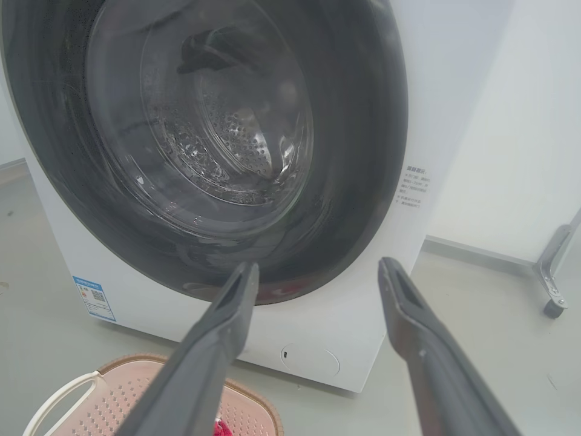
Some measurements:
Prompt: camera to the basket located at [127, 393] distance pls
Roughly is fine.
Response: 0.44 meters

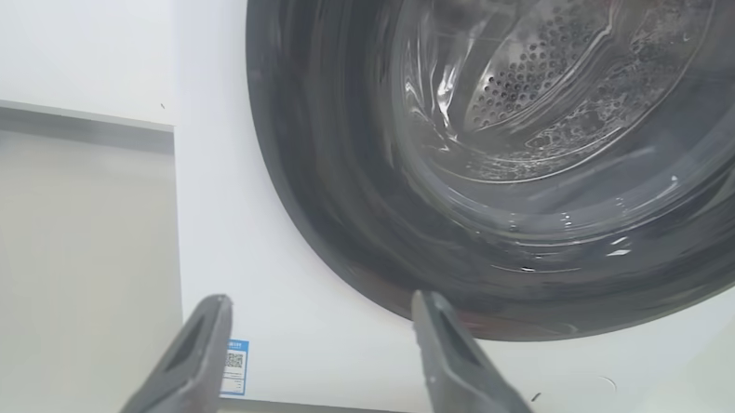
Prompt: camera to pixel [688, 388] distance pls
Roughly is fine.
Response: 0.80 meters

